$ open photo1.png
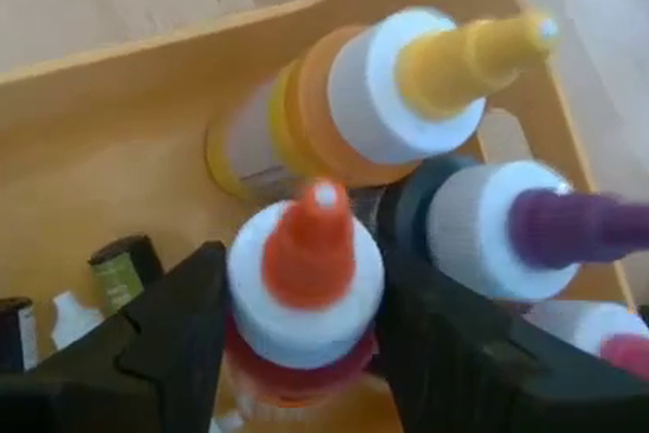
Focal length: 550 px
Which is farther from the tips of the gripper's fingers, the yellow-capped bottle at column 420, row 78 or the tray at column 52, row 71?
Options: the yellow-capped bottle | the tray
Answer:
the tray
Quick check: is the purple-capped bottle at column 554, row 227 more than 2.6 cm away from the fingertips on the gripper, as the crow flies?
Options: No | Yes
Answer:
Yes
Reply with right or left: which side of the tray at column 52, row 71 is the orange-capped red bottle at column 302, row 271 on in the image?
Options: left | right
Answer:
right
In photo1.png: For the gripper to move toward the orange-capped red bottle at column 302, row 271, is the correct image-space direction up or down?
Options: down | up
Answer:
up
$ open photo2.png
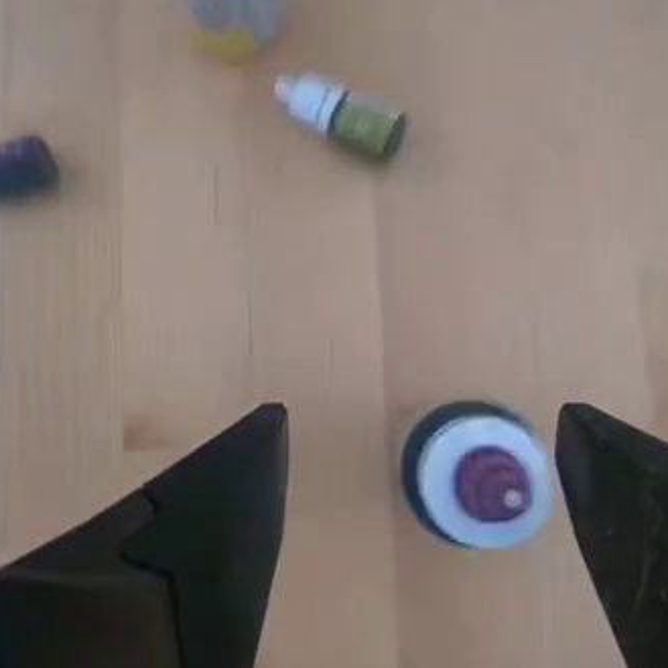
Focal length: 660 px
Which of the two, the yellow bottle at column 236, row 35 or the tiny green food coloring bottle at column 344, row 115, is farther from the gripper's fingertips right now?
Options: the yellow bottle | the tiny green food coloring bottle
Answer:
the yellow bottle
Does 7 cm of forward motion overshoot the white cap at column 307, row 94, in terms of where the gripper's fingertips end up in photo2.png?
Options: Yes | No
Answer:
No
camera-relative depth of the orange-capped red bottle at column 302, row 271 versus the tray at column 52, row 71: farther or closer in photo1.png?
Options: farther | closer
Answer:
closer
